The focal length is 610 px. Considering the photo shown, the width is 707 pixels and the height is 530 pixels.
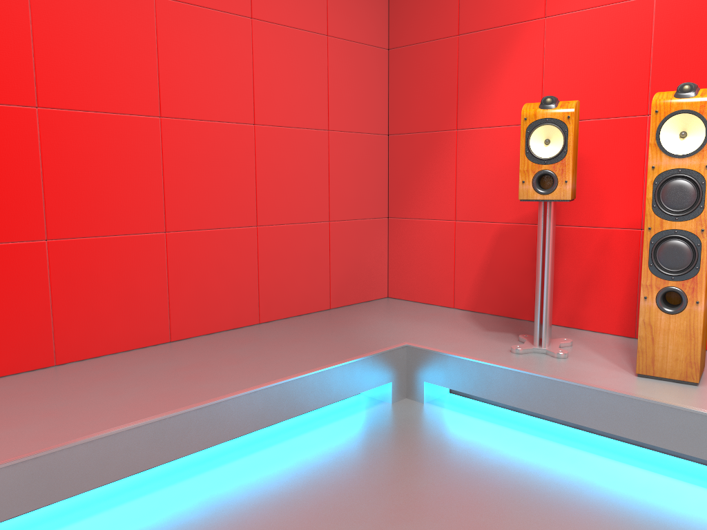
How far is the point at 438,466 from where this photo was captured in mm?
2095

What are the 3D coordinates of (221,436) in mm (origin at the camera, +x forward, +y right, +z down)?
(2055, -444, 576)

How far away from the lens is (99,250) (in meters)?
2.51

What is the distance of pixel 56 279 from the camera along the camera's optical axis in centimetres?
240

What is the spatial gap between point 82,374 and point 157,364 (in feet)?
0.90

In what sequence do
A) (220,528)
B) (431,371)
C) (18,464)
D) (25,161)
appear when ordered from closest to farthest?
(18,464), (220,528), (25,161), (431,371)

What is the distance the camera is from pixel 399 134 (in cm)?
365

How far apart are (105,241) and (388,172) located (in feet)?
5.92

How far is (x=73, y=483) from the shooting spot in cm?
171

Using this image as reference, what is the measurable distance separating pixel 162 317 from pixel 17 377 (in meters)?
0.63

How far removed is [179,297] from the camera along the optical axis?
2.79 m

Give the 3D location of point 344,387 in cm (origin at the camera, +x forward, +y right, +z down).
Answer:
(246, -4, 49)

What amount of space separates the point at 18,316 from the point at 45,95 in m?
0.84

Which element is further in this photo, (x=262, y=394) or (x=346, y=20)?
(x=346, y=20)

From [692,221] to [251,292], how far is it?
6.44ft

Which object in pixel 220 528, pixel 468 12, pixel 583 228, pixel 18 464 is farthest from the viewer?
pixel 468 12

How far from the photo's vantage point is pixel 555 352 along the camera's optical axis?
8.23 ft

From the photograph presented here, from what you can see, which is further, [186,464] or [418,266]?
[418,266]

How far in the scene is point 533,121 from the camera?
8.03 feet

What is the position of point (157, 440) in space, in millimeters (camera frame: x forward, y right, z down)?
(1884, -604, 541)

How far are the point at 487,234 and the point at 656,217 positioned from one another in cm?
119

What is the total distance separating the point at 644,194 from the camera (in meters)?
2.71

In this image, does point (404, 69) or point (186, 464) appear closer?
point (186, 464)
